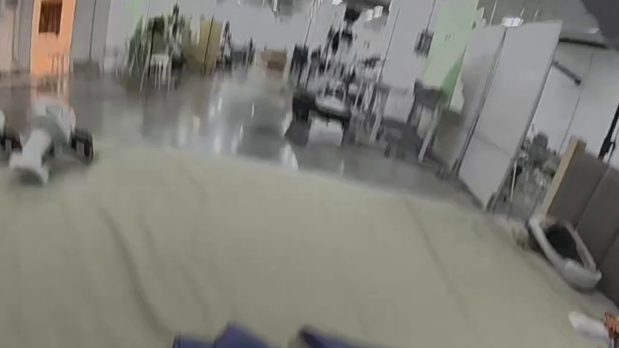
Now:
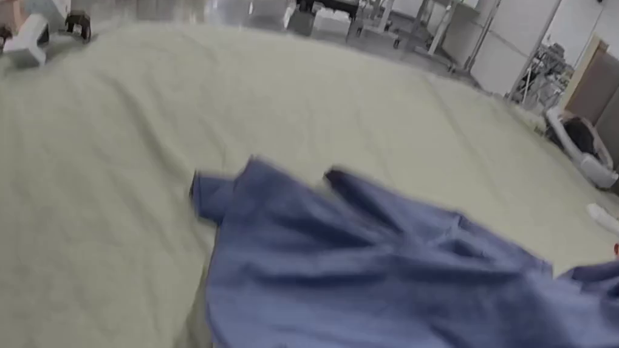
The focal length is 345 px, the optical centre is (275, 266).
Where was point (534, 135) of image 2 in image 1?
[515, 249]
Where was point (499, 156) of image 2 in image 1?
[476, 282]
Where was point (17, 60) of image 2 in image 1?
[22, 174]
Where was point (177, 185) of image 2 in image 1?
[160, 343]
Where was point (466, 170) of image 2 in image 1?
[442, 305]
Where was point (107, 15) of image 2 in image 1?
[117, 112]
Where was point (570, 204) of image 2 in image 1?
[550, 318]
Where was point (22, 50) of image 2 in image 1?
[26, 167]
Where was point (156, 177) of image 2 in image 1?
[141, 332]
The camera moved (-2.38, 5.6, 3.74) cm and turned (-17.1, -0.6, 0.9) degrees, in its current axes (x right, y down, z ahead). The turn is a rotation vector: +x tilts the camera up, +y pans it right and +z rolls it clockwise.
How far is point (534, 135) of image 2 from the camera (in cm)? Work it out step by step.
Same point in image 1: (515, 249)
Lens distortion: too large to triangulate
Estimated depth ~ 72.1 cm
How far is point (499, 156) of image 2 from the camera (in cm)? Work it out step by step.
Same point in image 1: (476, 282)
Lens distortion: too large to triangulate
Estimated depth ~ 55.8 cm
